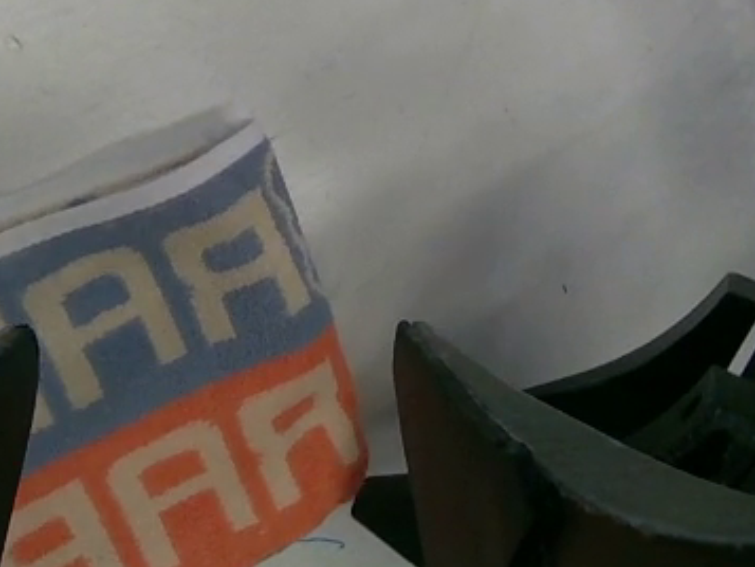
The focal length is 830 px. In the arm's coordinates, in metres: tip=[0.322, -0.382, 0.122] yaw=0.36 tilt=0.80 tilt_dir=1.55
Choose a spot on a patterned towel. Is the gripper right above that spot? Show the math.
Patterned towel: at (195, 443)
Going straight down, the gripper lands at: (115, 250)
Offset right in the picture ≈ 0.023 m
Offset up in the picture ≈ -0.060 m
Picture right, in the arm's axes = (cos(yaw), sin(yaw)) = (cos(0.36), sin(0.36)) = (0.936, 0.352)
Picture up, in the arm's axes = (-sin(yaw), cos(yaw)) = (-0.352, 0.936)
Move = offset right × picture right + offset up × picture up = 0.023 × (0.936, 0.352) + (-0.060) × (-0.352, 0.936) = (0.043, -0.048) m
Goal = tip + move = (0.322, -0.382) + (0.043, -0.048) = (0.365, -0.430) m
Distance to move = √(0.043² + (-0.048)²) = 0.064 m
Lined up (within 0.02 m)? 0.064 ≥ 0.02, so no
